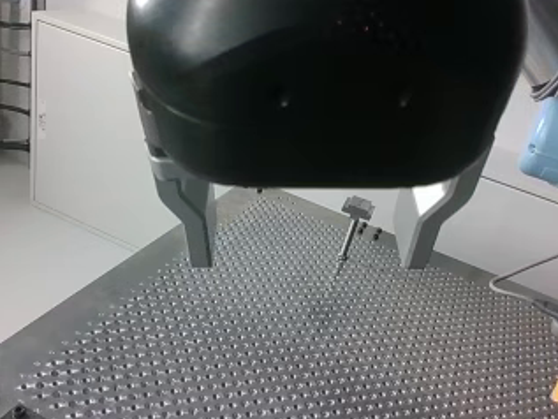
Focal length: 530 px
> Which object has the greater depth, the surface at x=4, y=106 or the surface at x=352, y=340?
surface at x=4, y=106
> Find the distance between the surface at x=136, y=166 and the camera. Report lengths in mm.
1780
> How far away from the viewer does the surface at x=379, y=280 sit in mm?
852
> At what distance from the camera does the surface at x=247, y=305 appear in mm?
714
